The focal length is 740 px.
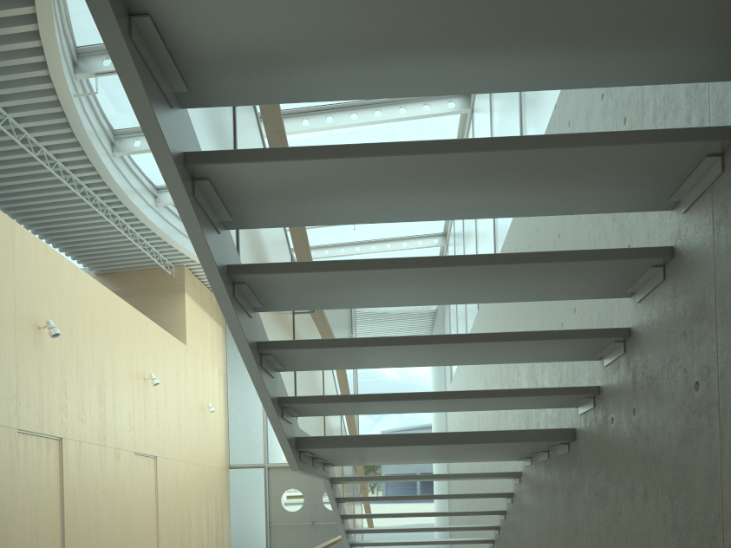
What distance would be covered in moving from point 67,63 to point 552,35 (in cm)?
700

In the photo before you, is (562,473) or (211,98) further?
(562,473)

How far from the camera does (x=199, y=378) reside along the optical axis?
1390 centimetres

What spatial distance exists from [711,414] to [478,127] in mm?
7409

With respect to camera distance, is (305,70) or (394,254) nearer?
(305,70)

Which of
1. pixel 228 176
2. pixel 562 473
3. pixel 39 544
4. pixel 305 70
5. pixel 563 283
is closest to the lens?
pixel 305 70

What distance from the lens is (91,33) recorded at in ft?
26.9

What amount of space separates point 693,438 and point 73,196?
31.7 feet

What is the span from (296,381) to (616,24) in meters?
2.79

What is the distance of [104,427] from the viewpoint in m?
9.22

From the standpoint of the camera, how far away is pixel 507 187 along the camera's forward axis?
7.98ft

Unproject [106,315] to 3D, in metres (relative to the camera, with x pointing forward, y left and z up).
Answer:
(9.80, 3.34, -0.53)

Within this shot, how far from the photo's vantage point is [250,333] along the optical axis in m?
2.96

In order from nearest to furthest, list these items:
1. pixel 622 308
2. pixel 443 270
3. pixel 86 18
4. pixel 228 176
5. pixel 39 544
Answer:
pixel 228 176 → pixel 443 270 → pixel 622 308 → pixel 39 544 → pixel 86 18

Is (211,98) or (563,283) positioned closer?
(211,98)

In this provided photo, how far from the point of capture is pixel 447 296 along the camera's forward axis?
9.71ft

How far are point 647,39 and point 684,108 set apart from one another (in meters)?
0.64

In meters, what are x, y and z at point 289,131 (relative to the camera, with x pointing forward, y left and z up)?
(9.99, 0.93, 1.66)

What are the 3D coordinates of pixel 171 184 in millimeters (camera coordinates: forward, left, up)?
(2217, 538, 233)

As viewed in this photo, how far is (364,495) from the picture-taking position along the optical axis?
8631mm

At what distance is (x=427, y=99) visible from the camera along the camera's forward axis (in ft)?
32.9

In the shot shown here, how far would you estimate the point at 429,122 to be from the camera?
1067 centimetres

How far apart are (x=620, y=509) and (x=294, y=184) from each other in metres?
1.89
